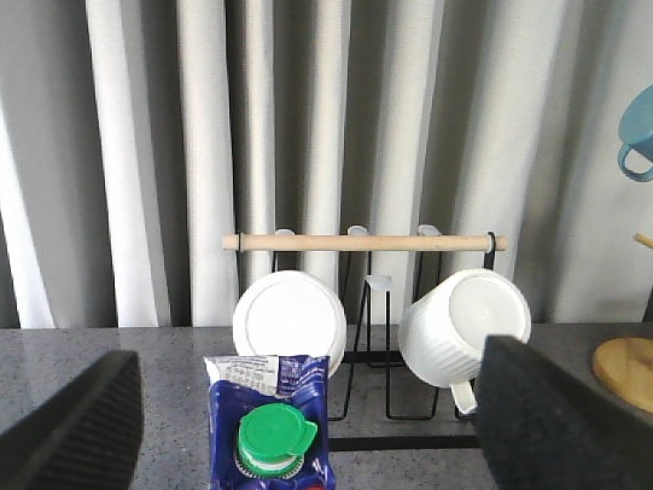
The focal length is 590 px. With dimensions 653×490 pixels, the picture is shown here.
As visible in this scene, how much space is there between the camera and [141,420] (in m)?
0.106

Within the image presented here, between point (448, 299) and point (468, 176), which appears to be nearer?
point (448, 299)

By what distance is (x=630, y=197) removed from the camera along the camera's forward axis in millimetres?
662

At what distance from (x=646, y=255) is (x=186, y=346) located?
533mm

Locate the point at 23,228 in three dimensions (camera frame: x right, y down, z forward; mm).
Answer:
(-307, -17, 604)

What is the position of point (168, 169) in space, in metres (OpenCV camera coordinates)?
(-0.168, -0.080, 0.628)

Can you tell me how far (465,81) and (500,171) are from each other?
10.3 cm

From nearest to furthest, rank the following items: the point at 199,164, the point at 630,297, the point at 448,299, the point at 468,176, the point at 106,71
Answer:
the point at 448,299
the point at 106,71
the point at 199,164
the point at 468,176
the point at 630,297

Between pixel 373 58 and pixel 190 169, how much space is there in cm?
22.0

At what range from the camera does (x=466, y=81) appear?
62.9cm

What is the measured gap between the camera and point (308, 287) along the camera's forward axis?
0.451 metres

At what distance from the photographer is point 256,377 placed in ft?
0.967

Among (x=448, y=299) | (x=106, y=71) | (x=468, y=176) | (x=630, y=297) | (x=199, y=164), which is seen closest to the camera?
(x=448, y=299)

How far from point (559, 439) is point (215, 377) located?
224 mm

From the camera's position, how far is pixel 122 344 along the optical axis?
648 mm

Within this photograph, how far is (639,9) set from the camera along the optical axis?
58.9cm

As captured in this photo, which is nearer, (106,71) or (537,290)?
(106,71)

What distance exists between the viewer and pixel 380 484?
488 millimetres

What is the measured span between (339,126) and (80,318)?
36.5 centimetres

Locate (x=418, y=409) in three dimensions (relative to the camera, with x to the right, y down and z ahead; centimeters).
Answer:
(8.6, 15.4, 56.1)

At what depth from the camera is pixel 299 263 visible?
2.118ft

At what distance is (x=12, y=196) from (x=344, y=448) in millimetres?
403

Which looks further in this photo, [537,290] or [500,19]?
[537,290]
